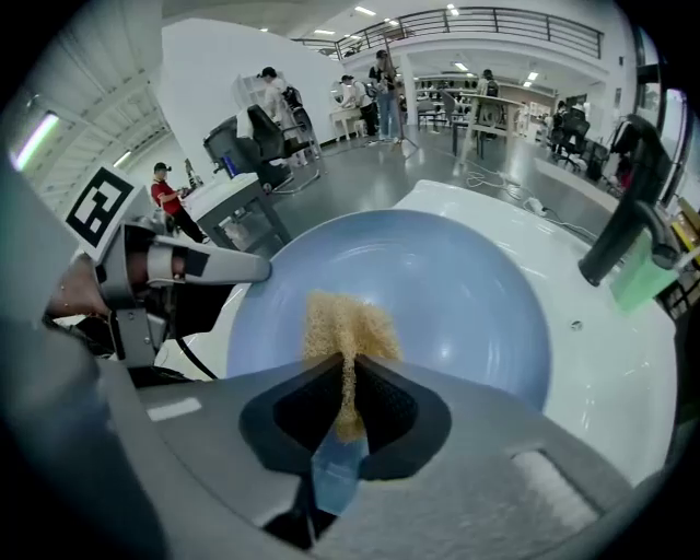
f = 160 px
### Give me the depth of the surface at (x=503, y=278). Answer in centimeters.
10.6

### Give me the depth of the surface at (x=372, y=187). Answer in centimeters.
144.3

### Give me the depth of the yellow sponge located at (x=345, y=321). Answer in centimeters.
11.2

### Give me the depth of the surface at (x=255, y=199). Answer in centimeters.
80.6

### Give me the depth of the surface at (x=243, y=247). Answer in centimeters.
94.6

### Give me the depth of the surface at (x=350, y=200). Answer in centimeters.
137.7

